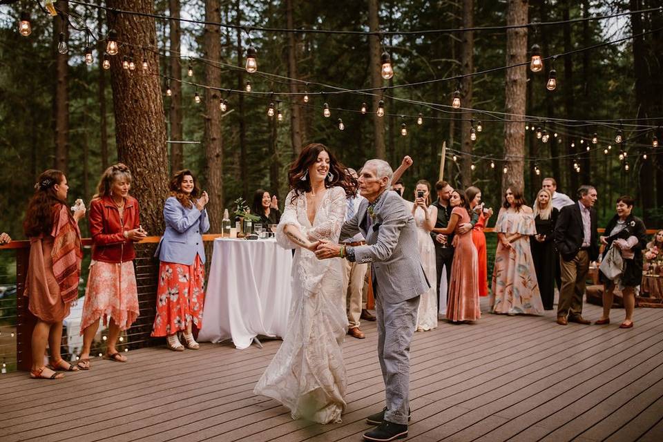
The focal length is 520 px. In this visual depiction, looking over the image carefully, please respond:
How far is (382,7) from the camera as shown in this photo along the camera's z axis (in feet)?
60.1

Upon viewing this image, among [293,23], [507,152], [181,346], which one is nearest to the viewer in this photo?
[181,346]

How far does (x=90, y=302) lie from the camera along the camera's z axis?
200 inches

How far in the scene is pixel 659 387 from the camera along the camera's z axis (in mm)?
4395

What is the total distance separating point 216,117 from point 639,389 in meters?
9.33

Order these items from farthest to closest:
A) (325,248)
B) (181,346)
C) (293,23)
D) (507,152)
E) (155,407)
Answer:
(293,23) → (507,152) → (181,346) → (155,407) → (325,248)

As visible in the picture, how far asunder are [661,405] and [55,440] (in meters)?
4.27

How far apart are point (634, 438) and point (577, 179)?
16880 millimetres

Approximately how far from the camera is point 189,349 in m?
5.84

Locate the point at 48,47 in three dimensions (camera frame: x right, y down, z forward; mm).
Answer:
(-8844, -5431, 16297)

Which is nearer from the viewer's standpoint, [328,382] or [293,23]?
[328,382]

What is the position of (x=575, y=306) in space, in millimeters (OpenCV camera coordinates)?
(3400, 1197, 7258)

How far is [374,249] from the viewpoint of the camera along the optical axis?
3205 mm

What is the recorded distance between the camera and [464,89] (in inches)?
543

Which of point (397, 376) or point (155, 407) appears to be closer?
point (397, 376)

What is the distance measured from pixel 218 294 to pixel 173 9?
1051cm

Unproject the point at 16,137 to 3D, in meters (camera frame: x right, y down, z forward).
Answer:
(-9.54, -2.52, 15.77)

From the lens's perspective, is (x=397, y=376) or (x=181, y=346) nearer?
(x=397, y=376)

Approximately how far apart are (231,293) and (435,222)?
2.82m

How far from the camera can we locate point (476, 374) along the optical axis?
15.7 ft

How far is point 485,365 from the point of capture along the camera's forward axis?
5.11 metres

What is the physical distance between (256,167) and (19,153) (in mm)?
8283

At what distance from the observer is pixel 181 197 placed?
5.75 meters
